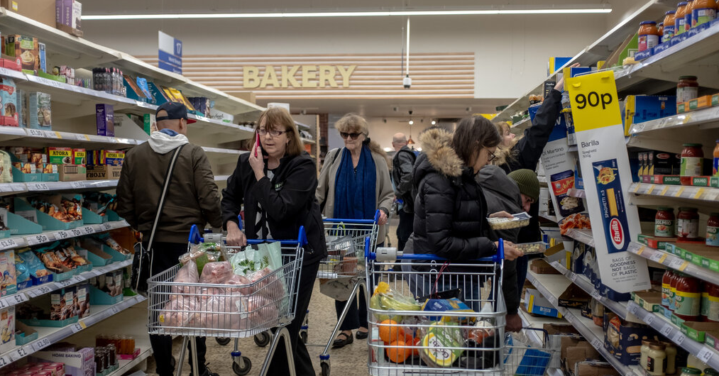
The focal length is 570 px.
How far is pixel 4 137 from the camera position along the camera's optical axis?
3.06 metres

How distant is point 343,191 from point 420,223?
5.87ft

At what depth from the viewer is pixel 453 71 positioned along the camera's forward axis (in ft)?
42.5

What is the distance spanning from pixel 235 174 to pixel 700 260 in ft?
7.02

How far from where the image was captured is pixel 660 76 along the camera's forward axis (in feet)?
8.99

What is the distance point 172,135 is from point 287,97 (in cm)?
1001

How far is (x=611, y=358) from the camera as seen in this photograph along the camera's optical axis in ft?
9.87

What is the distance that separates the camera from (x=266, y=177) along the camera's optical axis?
2.76 metres

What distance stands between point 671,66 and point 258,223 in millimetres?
2089

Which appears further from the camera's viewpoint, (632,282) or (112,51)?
(112,51)

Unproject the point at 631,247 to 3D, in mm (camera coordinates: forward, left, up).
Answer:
(2850, -1351, -298)

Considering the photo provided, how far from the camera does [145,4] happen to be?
13331mm

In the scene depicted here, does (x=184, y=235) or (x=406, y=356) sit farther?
(x=184, y=235)

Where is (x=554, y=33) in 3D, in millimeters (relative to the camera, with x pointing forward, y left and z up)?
(12702, -4323, 3420)

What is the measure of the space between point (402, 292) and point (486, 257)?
1.31ft

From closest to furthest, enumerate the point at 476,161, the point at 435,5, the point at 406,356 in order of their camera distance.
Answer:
the point at 406,356 → the point at 476,161 → the point at 435,5

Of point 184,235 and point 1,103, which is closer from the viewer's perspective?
point 1,103

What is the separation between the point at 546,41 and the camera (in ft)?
41.7

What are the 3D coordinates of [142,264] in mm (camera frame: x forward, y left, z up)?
(3262, 1237, -438)

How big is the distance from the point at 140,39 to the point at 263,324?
12.6 meters

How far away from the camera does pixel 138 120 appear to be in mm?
4387

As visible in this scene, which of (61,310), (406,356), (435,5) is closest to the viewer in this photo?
(406,356)

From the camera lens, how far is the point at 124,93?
3938mm
